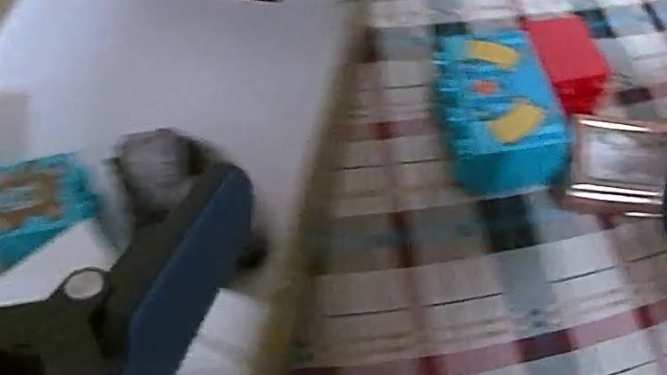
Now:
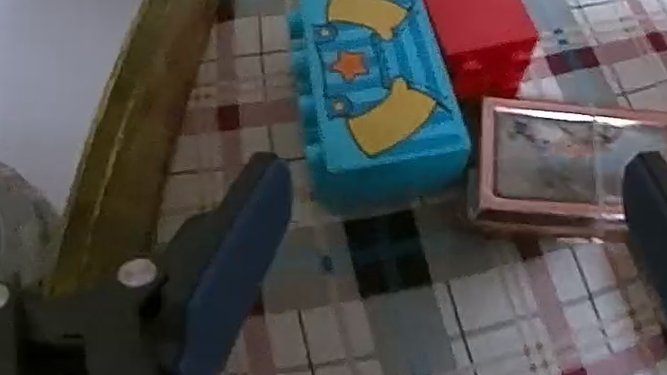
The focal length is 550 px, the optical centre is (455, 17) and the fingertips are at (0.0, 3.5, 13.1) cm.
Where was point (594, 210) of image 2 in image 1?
[656, 191]
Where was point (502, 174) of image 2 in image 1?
[590, 164]
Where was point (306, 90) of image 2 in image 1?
[455, 104]
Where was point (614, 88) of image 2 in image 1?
[663, 115]
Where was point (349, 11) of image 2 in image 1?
[481, 52]
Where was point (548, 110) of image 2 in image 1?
[620, 124]
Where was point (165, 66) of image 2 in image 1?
[341, 91]
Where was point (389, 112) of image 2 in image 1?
[516, 117]
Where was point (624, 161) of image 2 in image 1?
out of view
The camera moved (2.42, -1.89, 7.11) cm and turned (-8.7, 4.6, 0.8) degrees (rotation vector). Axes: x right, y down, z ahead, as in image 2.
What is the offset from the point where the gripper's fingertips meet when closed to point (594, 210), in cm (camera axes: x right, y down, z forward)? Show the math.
Same point in image 1: (656, 191)
Lens distortion: large, but it has little effect on this depth
Corrected for the turn = (656, 191) rotated by (8.7, -4.6, -0.8) degrees = (603, 97)
Parallax in y = 97 − 210 = -113 px
Pixels from centre = 97 − 17 = 80 px
Depth = (focal length × move down − pixels from centre × move ahead) ÷ parallax = (550 × (-1.89) − 80 × 7.11) ÷ (-113) = (-1039.5 − 568.8) ÷ (-113) = -1608.3 ÷ (-113) = 14.2 cm
Right of the camera ≈ 3.8 cm
Down from the camera ≈ 5.3 cm
Offset = (right, down, depth) − fingertips = (3.8, 5.3, 14.2) − (0.0, 3.5, 13.1) = (3.8, 1.8, 1.1) cm
Is that point where the fingertips would close? no
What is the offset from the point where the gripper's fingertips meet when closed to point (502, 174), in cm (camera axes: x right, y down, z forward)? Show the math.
Same point in image 1: (590, 164)
Lens distortion: small
Corrected for the turn = (590, 164) rotated by (8.7, -4.6, -0.8) degrees = (542, 74)
Parallax in y = 74 − 174 = -100 px
Pixels from centre = 74 − 17 = 57 px
Depth = (focal length × move down − pixels from centre × move ahead) ÷ parallax = (550 × (-1.89) − 57 × 7.11) ÷ (-100) = (-1039.5 − 405.27) ÷ (-100) = -1444.77 ÷ (-100) = 14.4 cm
Right of the camera ≈ 1.2 cm
Down from the camera ≈ 4.3 cm
Offset = (right, down, depth) − fingertips = (1.2, 4.3, 14.4) − (0.0, 3.5, 13.1) = (1.2, 0.8, 1.3) cm
Is that point where the fingertips would close? maybe
